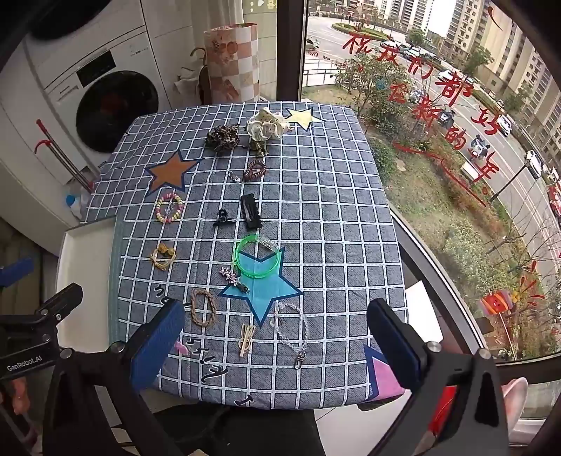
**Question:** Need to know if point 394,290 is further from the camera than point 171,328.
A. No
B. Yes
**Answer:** B. Yes

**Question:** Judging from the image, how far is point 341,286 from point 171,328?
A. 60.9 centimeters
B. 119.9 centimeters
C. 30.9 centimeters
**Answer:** C. 30.9 centimeters

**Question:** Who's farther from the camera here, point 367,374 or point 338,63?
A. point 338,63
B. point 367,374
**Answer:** A. point 338,63

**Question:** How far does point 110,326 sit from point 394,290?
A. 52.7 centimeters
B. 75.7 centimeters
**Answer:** A. 52.7 centimeters

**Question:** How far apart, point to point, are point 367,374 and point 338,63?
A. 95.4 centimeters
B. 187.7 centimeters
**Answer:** A. 95.4 centimeters

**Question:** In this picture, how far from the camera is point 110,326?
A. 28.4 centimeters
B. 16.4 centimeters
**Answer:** A. 28.4 centimeters

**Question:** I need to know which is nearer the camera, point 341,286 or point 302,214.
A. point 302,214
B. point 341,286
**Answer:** B. point 341,286

